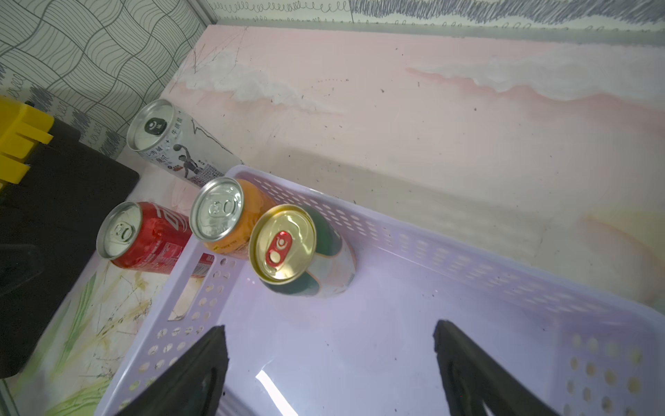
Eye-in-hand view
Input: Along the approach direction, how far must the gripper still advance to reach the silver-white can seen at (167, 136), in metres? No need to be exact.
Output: 0.15 metres.
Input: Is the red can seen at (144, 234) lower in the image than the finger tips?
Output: Nope.
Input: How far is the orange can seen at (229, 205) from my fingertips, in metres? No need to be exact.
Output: 0.14 metres.
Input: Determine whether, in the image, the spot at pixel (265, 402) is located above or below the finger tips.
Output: Below.
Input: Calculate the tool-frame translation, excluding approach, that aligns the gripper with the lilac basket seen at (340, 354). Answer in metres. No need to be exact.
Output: Right: 0.01 metres and down: 0.14 metres.
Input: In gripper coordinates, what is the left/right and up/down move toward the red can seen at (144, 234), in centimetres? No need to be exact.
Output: Left: 18 centimetres and down: 4 centimetres.
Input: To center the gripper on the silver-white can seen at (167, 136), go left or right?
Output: Left.
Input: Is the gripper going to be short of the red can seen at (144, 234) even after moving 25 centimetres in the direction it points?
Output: Nope.
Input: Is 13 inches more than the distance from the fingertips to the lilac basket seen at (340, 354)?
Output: Yep.
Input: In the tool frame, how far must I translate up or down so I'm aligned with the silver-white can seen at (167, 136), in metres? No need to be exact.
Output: Up: 0.04 metres.
